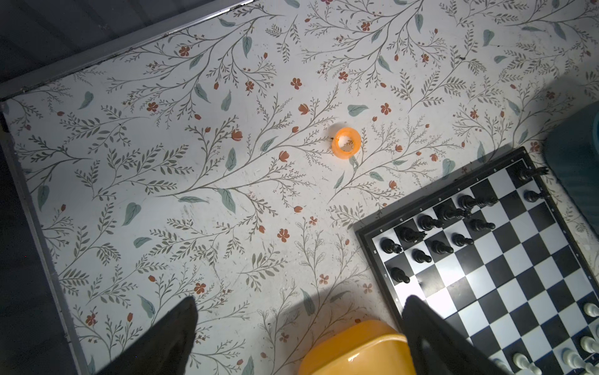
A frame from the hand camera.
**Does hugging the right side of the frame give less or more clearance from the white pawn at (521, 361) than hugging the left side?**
less

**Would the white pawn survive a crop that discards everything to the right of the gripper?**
no

